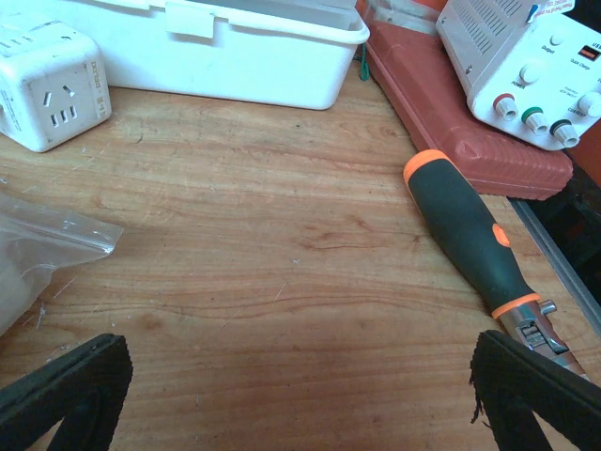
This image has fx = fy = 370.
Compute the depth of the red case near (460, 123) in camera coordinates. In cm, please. About 27.6 cm from the camera.
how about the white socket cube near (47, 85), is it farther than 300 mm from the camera No.
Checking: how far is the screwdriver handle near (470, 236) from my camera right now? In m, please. Its depth is about 0.219 m.
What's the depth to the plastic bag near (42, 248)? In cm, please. I'd estimate 15.0 cm.
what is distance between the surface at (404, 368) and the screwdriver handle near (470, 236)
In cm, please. Best guess: 9.0 cm.
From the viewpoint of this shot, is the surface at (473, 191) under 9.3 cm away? No.
